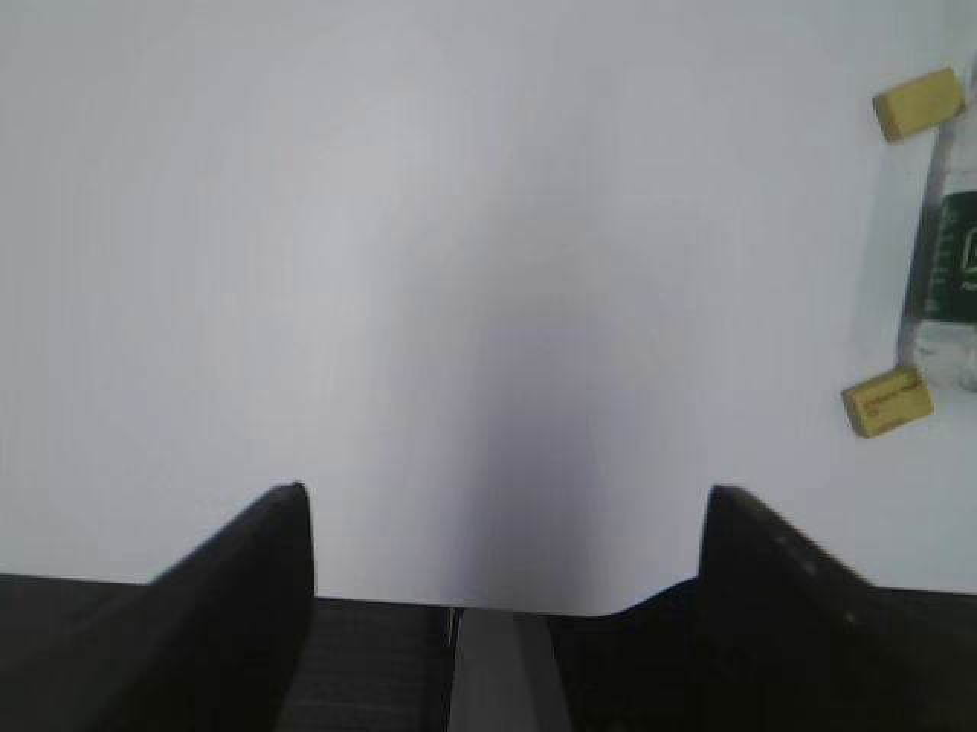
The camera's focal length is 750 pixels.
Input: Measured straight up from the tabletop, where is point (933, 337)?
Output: roughly 1.9 cm
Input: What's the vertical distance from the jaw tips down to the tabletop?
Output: roughly 20.9 cm
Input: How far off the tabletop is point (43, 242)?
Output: roughly 0.0 cm
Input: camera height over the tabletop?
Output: roughly 32.6 cm
